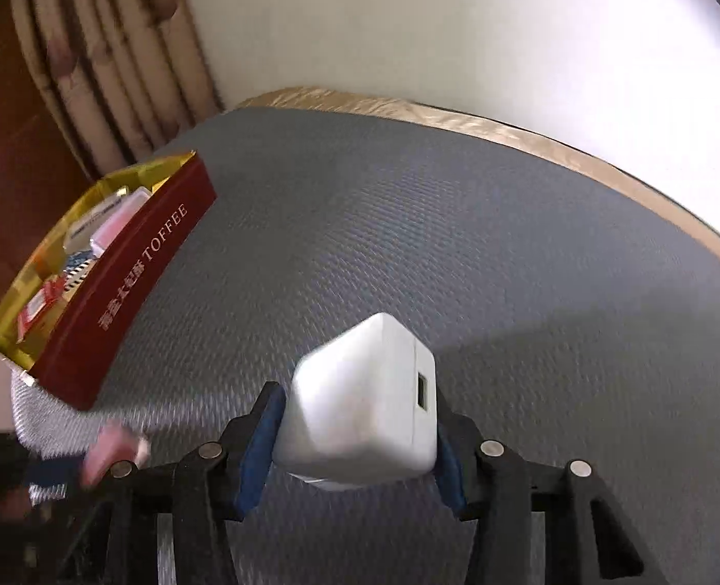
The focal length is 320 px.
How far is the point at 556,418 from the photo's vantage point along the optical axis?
11.2 centimetres

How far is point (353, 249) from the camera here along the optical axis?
0.195m

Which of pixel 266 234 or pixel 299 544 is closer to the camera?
pixel 299 544

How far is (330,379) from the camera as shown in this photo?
0.303 ft

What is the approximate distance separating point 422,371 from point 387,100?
1.344 feet

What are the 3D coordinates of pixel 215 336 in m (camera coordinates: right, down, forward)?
(-0.082, 0.025, 0.166)

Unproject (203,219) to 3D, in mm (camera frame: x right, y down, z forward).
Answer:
(-137, -65, 248)

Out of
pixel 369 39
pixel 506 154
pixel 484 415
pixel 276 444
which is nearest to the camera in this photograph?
pixel 276 444

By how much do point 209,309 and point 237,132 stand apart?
1.099ft

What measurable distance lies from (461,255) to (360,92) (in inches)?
15.35

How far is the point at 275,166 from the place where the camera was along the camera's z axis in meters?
0.290

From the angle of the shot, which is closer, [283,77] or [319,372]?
[319,372]

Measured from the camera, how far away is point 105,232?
182 millimetres

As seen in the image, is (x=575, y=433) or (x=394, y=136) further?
(x=394, y=136)

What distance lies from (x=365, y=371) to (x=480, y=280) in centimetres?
10.7

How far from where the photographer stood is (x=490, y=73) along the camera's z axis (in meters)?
0.290

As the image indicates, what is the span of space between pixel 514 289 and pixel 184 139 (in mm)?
544

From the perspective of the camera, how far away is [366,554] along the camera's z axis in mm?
91

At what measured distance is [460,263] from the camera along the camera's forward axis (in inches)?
6.94

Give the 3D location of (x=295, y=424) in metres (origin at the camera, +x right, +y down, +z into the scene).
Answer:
(-0.020, 0.041, 0.090)

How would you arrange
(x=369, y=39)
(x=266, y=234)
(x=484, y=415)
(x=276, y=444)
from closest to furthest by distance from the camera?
(x=276, y=444) < (x=484, y=415) < (x=266, y=234) < (x=369, y=39)

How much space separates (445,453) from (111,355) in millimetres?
213

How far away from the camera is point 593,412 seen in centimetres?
10.8
